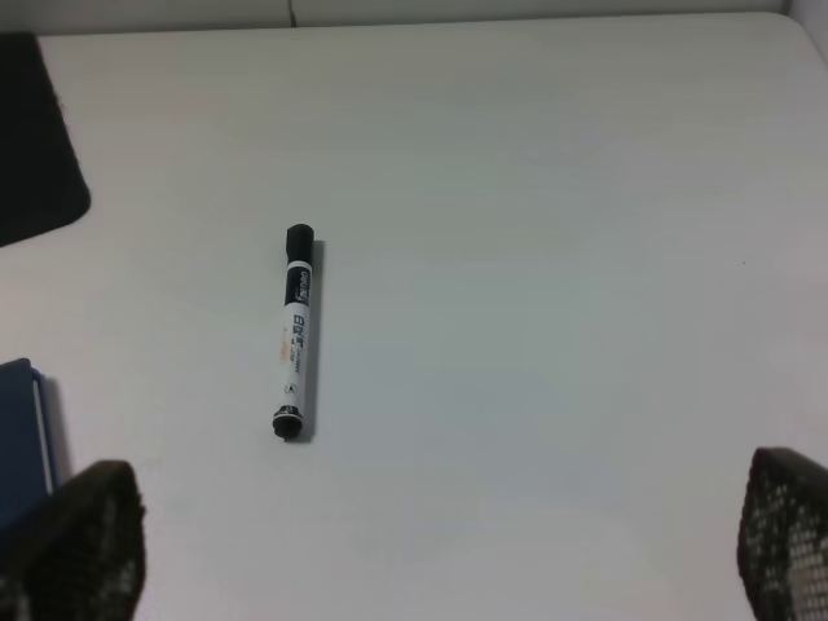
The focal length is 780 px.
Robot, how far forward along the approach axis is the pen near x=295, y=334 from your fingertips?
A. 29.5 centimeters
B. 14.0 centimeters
A
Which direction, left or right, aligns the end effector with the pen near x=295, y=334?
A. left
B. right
A
